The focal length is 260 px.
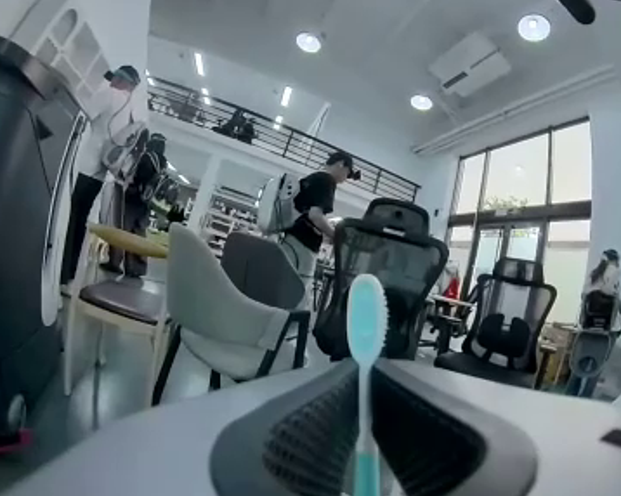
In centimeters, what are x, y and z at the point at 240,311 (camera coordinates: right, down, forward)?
(-18.1, 16.2, 67.0)

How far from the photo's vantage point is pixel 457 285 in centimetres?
448.9

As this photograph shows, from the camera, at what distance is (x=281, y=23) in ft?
14.51

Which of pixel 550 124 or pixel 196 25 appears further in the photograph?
pixel 196 25

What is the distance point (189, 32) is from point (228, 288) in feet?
21.46

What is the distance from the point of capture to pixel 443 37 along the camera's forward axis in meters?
3.51

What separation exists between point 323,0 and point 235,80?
260.8 centimetres

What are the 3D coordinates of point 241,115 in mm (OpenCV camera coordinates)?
(-1597, -2905, 5429)

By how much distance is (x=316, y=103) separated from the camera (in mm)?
5665

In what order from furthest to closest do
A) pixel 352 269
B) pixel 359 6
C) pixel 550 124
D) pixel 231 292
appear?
pixel 359 6 → pixel 550 124 → pixel 352 269 → pixel 231 292

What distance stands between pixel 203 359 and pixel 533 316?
1.67m

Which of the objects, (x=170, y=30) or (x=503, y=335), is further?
(x=170, y=30)

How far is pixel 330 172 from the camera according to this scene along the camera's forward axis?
1724 millimetres

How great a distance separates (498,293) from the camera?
4.567ft

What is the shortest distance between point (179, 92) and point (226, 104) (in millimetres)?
1162

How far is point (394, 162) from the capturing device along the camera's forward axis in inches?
238.27

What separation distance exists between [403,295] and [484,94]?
219.39 inches

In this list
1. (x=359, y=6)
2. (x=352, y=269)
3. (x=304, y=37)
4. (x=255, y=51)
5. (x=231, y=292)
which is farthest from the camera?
(x=255, y=51)

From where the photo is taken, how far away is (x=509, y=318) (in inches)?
50.80

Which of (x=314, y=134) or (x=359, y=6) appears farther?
(x=314, y=134)

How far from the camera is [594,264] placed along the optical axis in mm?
2168

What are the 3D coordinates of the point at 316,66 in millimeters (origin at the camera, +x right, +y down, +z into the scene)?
(7, -4002, 5067)

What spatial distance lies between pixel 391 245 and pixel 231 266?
68.7 centimetres
